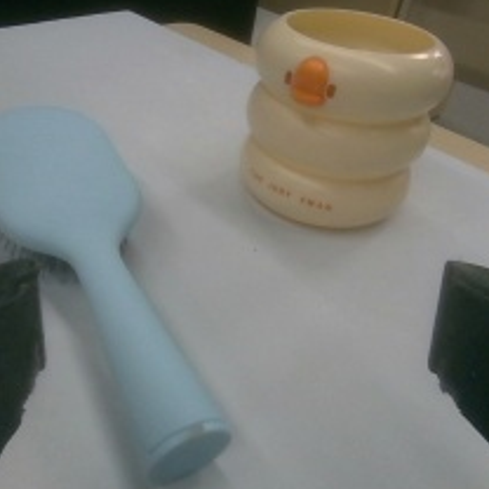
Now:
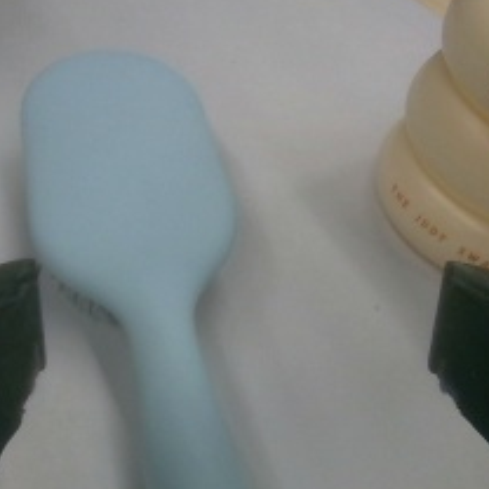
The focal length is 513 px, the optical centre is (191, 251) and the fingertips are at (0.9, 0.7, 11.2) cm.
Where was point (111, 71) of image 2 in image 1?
[37, 115]
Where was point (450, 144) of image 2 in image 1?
[276, 130]
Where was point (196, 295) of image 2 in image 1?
[120, 238]
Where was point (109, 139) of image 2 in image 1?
[43, 154]
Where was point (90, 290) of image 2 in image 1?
[44, 244]
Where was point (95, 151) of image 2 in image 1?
[34, 161]
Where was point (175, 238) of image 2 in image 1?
[99, 205]
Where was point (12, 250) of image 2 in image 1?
out of view
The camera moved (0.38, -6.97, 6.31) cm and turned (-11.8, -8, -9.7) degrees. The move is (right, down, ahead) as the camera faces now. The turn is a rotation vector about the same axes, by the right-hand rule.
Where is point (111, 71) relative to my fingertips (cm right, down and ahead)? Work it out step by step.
Same point in image 1: (37, 115)
Lens distortion: small
Without the rotation = (37, 115) rotated by (11.8, 8, 9.7) degrees = (138, -20)
Disparity in y = -20 - 71 = -91 px
Pixels from centre = -20 - 251 = -271 px
Depth = (focal length * move down - pixels from centre * move ahead) / disparity = (513 * (-6.97) - (-271) * 6.31) / (-91) = (-3575.61 - (-1710.01)) / (-91) = -1865.6 / (-91) = 20.5 cm
Right of the camera = (x - centre x) * depth / focal length = (111 - 191) * 20.5 / 513 = -3.2 cm
Down from the camera = (y - centre y) * depth / focal length = (71 - 251) * 20.5 / 513 = -7.2 cm
Offset = (right, down, depth) - fingertips = (-3.2, -7.2, 20.5) - (0.9, 0.7, 11.2) = (-4.1, -7.9, 9.3) cm
If I closed now, would that point be between the fingertips? no
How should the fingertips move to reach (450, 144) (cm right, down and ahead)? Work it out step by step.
Same point in image 1: (276, 130)
Lens distortion: small
Without the rotation = (276, 130) rotated by (11.8, 8, 9.7) degrees = (392, 29)
Disparity in y = 29 - 144 = -115 px
Pixels from centre = 29 - 251 = -222 px
Depth = (focal length * move down - pixels from centre * move ahead) / disparity = (513 * (-6.97) - (-222) * 6.31) / (-115) = (-3575.61 - (-1400.82)) / (-115) = -2174.79 / (-115) = 18.9 cm
Right of the camera = (x - centre x) * depth / focal length = (450 - 191) * 18.9 / 513 = 9.5 cm
Down from the camera = (y - centre y) * depth / focal length = (144 - 251) * 18.9 / 513 = -3.9 cm
Offset = (right, down, depth) - fingertips = (9.5, -3.9, 18.9) - (0.9, 0.7, 11.2) = (8.6, -4.6, 7.7) cm
If I closed now, would that point be between the fingertips? no
